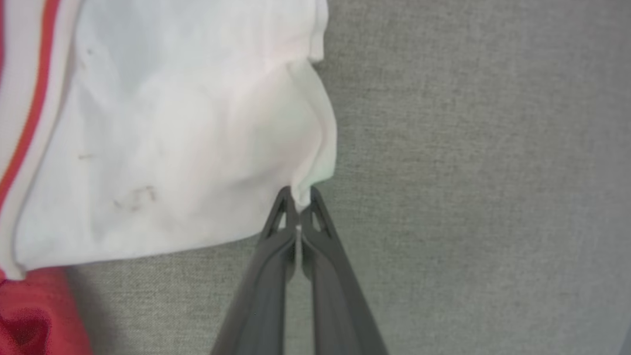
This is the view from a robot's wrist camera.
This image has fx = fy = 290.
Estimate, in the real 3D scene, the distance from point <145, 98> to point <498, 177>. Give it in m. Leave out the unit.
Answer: 0.154
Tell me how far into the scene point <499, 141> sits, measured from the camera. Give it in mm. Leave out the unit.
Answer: 134
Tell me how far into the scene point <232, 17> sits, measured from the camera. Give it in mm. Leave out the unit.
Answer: 97
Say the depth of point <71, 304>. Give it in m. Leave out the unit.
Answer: 0.100
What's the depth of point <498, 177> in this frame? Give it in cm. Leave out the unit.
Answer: 13.7
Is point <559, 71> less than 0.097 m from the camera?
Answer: No
